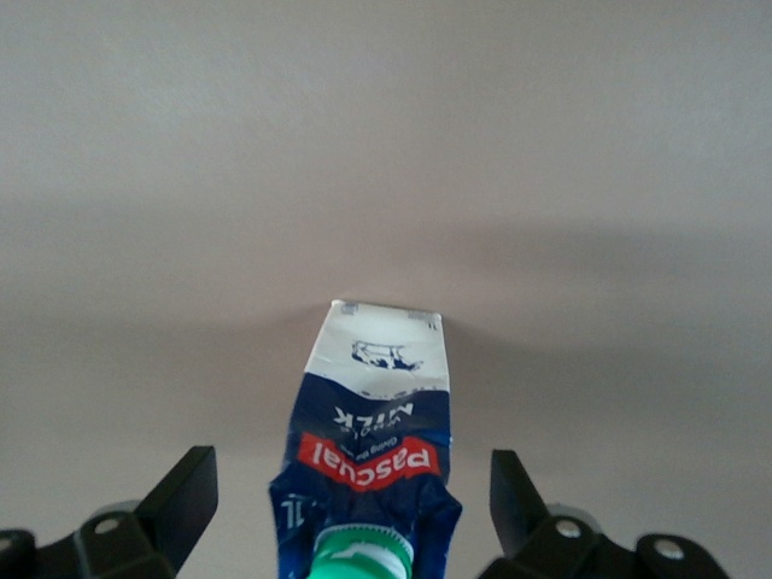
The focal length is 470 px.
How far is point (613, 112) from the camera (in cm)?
27.7
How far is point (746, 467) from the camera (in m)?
0.340
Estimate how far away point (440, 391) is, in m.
0.215
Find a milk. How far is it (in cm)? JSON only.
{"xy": [378, 454], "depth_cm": 17.2}
